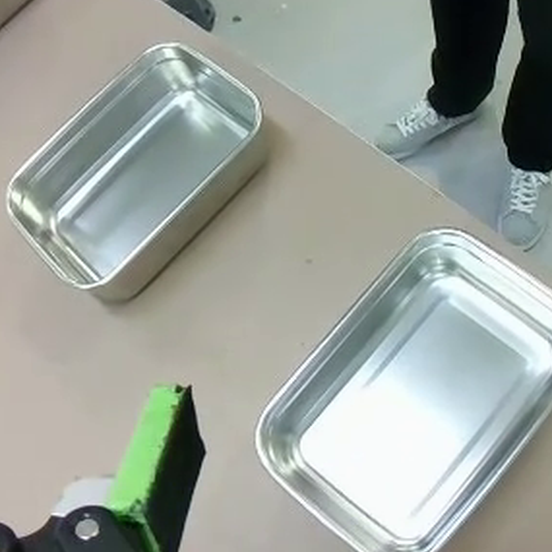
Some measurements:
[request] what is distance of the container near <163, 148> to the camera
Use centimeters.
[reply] The depth is 54.5 cm.
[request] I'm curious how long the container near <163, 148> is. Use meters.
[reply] It's 0.194 m long.
